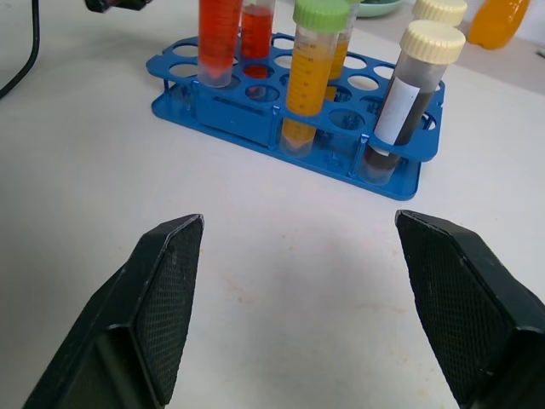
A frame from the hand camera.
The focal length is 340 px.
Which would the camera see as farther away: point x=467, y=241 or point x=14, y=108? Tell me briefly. Point x=14, y=108 lies farther out.
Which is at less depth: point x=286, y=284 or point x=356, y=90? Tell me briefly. Point x=286, y=284 sits closer.
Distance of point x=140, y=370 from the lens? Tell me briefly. About 6.0cm.
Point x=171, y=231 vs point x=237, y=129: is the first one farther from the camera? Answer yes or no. no
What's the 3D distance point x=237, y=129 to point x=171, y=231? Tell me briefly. The distance is about 21.2cm.
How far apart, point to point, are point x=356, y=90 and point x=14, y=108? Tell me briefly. I get 28.9cm.
